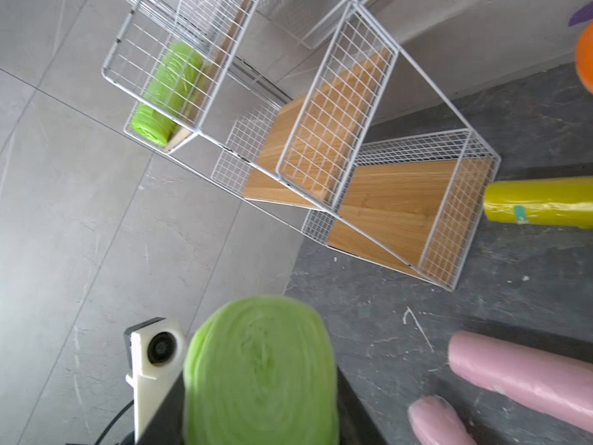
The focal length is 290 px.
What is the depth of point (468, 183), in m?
0.43
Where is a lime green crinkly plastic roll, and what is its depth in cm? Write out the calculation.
Position in the image: (260, 363)
Endpoints: (184, 380), (336, 380)
Apparent span = 336 - 184 = 152 px
True span: about 3.9 cm
Depth = focal length * true span / apparent span = 290 * 3.9 / 152 = 7.4 cm
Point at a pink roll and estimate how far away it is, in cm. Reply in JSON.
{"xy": [572, 390], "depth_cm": 25.2}
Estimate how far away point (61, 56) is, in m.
0.61
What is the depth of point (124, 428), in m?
0.62
